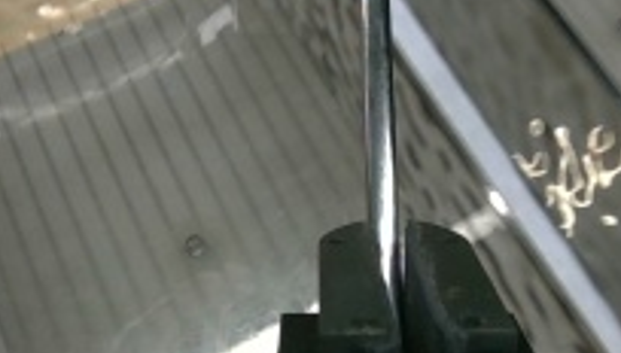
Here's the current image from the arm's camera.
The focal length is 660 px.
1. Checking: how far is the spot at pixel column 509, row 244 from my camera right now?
approximately 6.7 inches
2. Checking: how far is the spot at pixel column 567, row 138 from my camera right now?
approximately 8.2 inches
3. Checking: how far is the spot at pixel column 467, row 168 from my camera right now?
approximately 6.9 inches
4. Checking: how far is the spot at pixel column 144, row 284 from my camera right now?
approximately 9.4 inches
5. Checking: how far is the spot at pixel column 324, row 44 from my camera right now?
approximately 9.7 inches
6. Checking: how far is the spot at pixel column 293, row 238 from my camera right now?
approximately 9.6 inches
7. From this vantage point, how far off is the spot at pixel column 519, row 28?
approximately 8.2 inches
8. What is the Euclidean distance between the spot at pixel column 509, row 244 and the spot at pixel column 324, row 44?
approximately 4.4 inches
